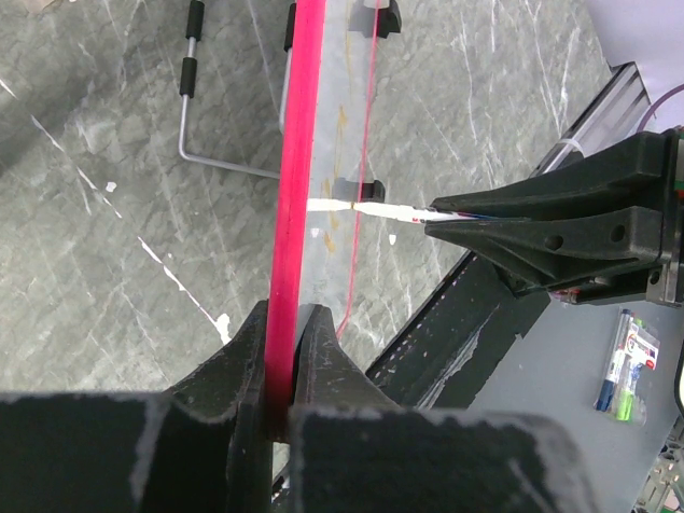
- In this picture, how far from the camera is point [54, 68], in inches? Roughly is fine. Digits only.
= 11
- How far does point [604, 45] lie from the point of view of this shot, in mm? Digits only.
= 639
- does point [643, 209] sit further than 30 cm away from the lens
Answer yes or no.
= No
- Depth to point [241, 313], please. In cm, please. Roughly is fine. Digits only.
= 36
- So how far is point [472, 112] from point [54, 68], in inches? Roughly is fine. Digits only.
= 15
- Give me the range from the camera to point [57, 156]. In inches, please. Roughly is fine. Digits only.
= 11
